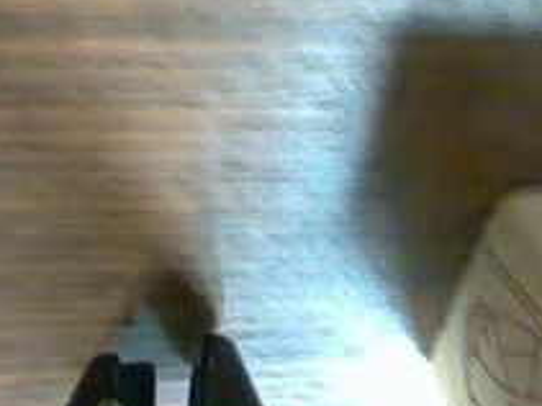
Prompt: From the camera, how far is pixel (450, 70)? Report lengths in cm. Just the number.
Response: 8.1

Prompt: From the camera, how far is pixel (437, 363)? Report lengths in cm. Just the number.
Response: 10.8

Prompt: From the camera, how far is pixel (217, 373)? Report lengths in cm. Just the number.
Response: 8.6

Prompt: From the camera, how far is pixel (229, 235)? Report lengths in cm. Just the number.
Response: 8.9

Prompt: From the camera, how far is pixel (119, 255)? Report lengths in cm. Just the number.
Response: 8.8

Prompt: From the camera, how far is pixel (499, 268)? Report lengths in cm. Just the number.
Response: 9.3

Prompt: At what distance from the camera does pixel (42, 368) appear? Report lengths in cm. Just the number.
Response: 9.8

